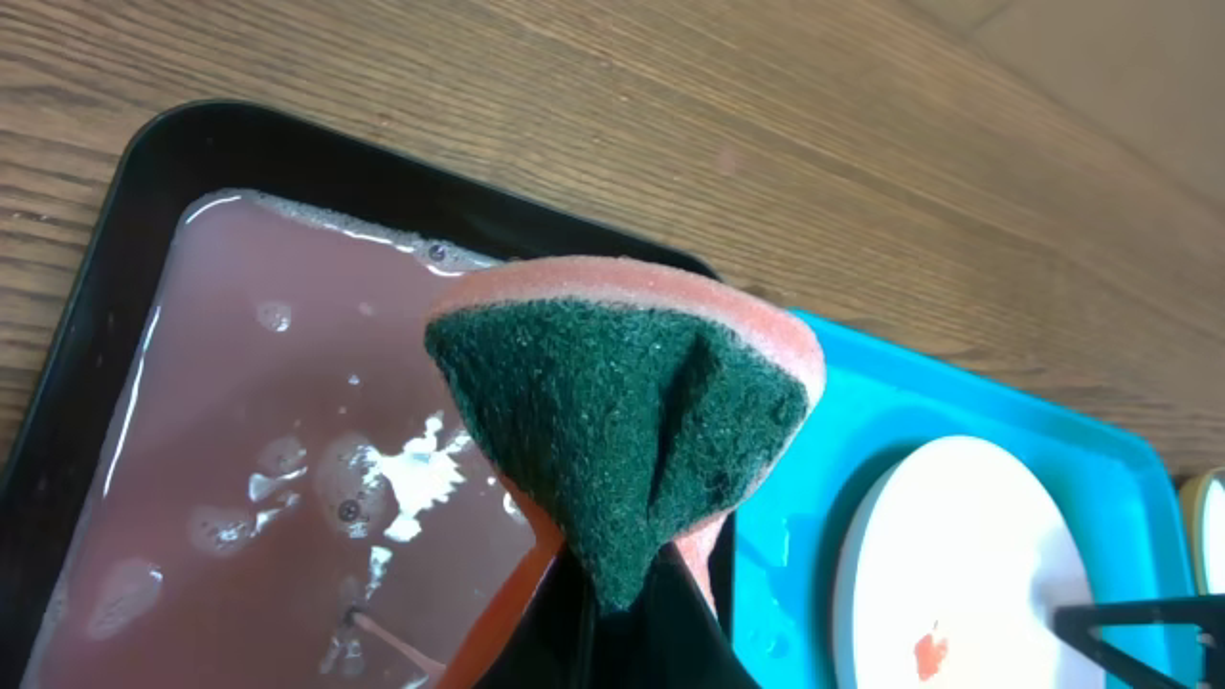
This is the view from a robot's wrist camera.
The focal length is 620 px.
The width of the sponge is 40 millimeters.
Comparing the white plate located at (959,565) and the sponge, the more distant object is the white plate.
